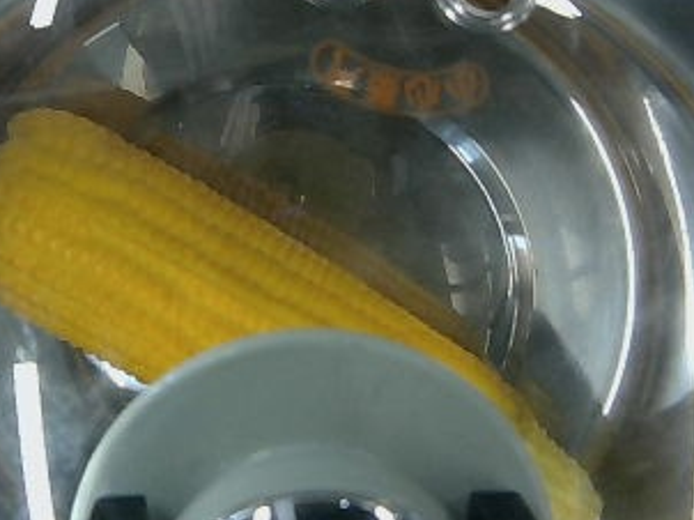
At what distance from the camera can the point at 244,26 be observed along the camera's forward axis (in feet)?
0.783

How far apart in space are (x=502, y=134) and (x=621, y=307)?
5.1 cm

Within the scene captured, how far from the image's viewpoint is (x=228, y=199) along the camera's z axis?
0.274 m

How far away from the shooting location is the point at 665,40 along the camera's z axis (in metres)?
0.206

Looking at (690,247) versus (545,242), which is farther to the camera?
(545,242)

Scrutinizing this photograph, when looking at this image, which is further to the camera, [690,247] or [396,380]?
[690,247]

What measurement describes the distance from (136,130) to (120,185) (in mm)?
16

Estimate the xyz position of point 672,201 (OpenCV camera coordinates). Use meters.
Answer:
(0.073, -0.014, 0.247)

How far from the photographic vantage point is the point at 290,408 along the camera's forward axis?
15.3 centimetres

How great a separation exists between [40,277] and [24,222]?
1.4cm

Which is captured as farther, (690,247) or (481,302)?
(481,302)

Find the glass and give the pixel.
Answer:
(279,141)

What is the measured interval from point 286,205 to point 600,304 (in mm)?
82

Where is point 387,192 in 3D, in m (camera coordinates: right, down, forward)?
(0.010, -0.018, 0.278)

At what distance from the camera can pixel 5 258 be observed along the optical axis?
0.789ft

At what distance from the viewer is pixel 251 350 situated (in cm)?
15.5

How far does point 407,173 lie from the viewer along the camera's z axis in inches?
10.89

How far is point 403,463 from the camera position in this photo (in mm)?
153
